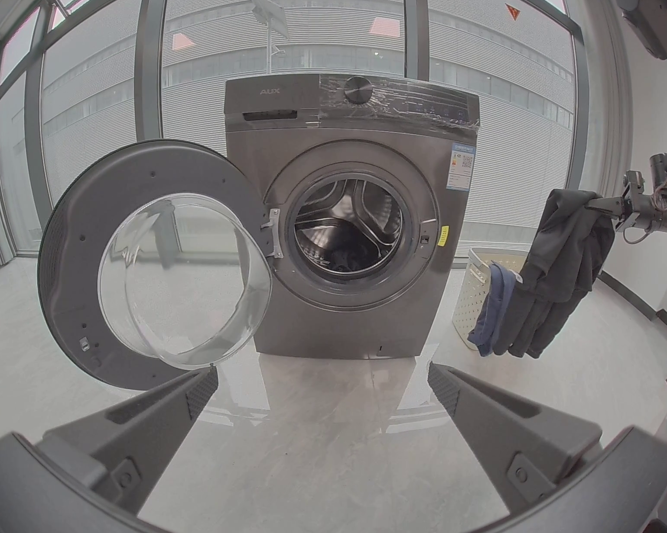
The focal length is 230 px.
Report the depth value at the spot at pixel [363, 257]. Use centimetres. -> approx. 80.6 centimeters
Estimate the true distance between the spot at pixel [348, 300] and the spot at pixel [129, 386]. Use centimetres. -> approx. 54.4 centimeters
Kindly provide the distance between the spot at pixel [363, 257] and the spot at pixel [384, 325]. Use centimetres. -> approx. 25.3 centimeters
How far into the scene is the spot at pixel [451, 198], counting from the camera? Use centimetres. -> approx. 49.9 centimeters
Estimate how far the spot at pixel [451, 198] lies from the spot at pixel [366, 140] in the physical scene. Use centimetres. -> approx. 24.7 centimeters
